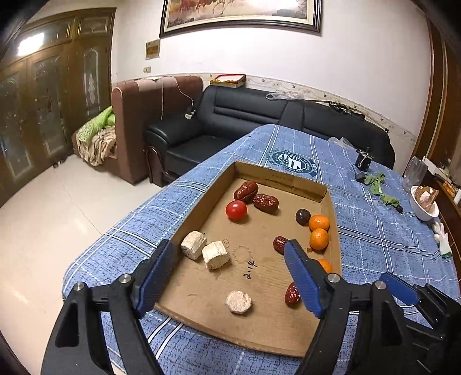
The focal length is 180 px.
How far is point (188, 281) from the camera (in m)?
0.189
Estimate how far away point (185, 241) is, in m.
0.207
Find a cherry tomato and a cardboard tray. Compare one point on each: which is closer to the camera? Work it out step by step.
Cherry tomato: at (236, 210), depth ≈ 26.4 cm
Cardboard tray: at (196, 293), depth ≈ 17.8 cm
Compare the depths: 17.8 < 26.4
Answer: cardboard tray
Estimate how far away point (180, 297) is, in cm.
17.2
